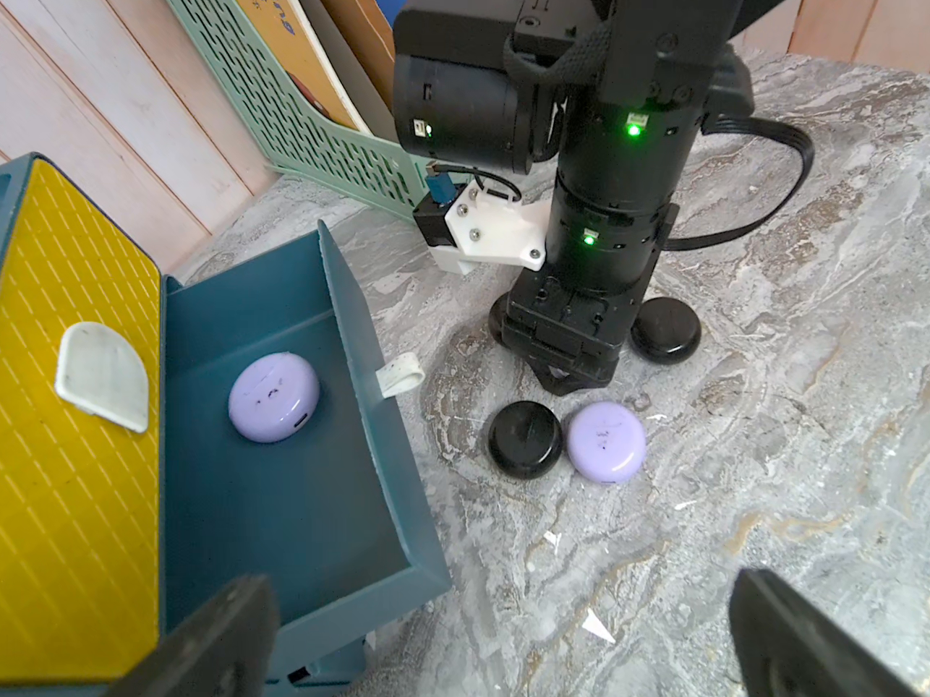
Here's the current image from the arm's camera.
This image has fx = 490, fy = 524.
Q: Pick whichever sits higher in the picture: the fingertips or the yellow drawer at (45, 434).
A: The yellow drawer at (45, 434) is higher in the picture.
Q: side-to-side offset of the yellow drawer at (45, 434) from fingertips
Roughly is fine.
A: 6 inches left or so.
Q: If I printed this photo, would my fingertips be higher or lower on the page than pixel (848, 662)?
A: The fingertips are higher in the photo.
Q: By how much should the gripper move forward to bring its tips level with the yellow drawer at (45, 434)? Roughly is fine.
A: Looks like 2 inches.
